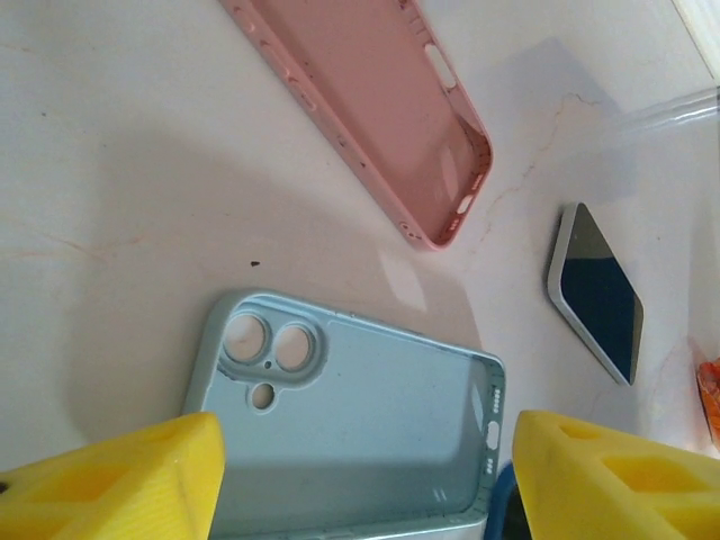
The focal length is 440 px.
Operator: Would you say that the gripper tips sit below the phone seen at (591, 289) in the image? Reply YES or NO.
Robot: YES.
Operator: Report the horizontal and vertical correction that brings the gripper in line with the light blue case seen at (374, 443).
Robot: 0.003 m right and 0.060 m down should do it.
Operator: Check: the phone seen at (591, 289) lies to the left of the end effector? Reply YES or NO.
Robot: NO
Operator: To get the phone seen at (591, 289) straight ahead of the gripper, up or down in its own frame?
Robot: To aim directly at the phone seen at (591, 289), the end effector must shift, in its own frame, down.
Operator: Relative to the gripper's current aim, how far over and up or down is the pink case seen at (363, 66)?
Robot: Adjust 0.001 m left and 0.069 m up.
